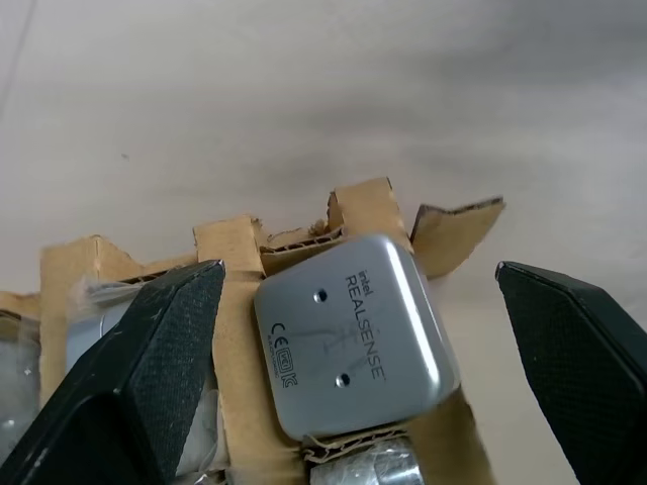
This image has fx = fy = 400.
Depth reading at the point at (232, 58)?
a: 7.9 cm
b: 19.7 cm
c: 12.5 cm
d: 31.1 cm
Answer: b
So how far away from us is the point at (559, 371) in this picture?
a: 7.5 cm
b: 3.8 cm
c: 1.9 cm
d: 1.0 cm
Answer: a
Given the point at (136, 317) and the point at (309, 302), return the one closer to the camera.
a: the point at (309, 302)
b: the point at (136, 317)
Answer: b
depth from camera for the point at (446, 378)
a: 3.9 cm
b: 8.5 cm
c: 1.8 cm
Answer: b
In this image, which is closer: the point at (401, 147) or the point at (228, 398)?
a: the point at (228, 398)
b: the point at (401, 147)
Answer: a
